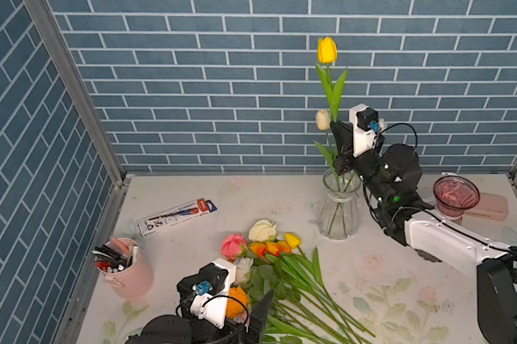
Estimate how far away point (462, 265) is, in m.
0.615
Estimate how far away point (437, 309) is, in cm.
96.8
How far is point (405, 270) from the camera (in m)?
1.027
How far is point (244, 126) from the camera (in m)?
1.144
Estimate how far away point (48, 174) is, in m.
0.939
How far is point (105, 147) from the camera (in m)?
1.163
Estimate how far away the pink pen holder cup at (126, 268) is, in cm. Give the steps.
Edge pixels: (107, 283), (144, 252)
Physical size ≈ 9.9 cm
Size in pixels = sqrt((144 - 107)^2 + (283 - 252)^2) = 48 px
Focal length ≈ 420 px
Distance = focal length * physical size / size in pixels = 420 * 9.9 / 48 = 86.6 cm
